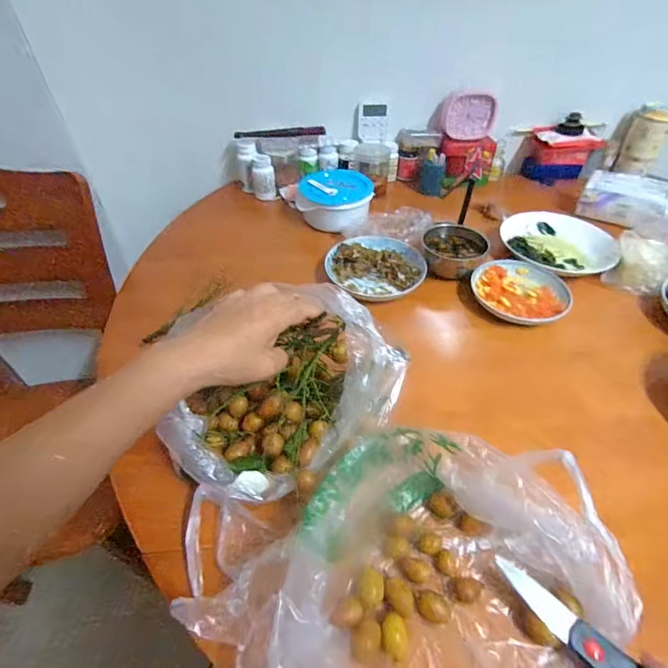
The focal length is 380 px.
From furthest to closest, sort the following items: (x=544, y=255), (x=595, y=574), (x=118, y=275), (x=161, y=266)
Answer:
(x=118, y=275) > (x=544, y=255) > (x=161, y=266) > (x=595, y=574)

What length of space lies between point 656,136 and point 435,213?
601 millimetres

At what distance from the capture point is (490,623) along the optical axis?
338 millimetres

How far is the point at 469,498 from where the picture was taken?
1.238 feet

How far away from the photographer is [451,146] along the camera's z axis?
0.90 meters

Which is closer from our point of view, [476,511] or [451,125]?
[476,511]

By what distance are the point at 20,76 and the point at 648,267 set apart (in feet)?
3.48

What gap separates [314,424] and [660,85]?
4.115 ft

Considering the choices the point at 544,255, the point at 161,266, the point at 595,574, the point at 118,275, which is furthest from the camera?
the point at 118,275

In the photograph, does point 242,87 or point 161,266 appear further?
point 242,87

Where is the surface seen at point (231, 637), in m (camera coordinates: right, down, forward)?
(-0.081, 0.240, 0.301)

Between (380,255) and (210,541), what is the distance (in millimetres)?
509

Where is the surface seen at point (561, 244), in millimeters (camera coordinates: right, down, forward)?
(449, -177, 751)

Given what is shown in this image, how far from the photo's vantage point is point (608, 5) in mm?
857

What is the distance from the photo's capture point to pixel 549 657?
1.047 feet

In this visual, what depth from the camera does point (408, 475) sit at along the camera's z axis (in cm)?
41.7

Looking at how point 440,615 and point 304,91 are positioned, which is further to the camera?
point 304,91

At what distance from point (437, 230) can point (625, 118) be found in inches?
28.22

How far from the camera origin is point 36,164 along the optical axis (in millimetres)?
926

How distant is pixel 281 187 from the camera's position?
934 mm

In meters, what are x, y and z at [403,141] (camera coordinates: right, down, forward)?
(0.173, -0.479, 0.950)

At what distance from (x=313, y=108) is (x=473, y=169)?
418mm

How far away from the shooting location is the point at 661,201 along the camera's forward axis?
0.76 metres
